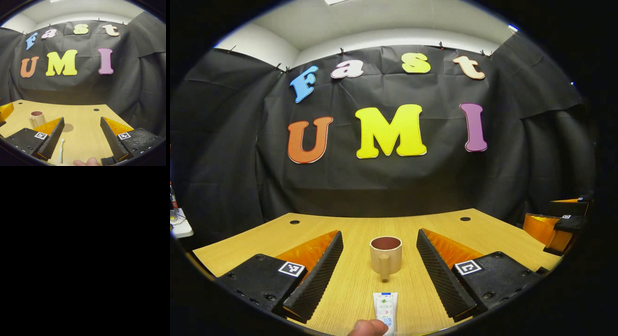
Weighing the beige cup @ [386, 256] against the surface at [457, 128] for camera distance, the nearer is the beige cup @ [386, 256].
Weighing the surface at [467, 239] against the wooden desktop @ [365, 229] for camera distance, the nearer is the surface at [467, 239].
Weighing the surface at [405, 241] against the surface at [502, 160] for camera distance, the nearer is the surface at [405, 241].
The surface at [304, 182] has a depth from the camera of 26.5 inches.
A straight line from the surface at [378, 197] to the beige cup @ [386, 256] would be 17.6 inches long.
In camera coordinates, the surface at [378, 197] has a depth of 27.4 inches.
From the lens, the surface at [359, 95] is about 27.7 inches away.
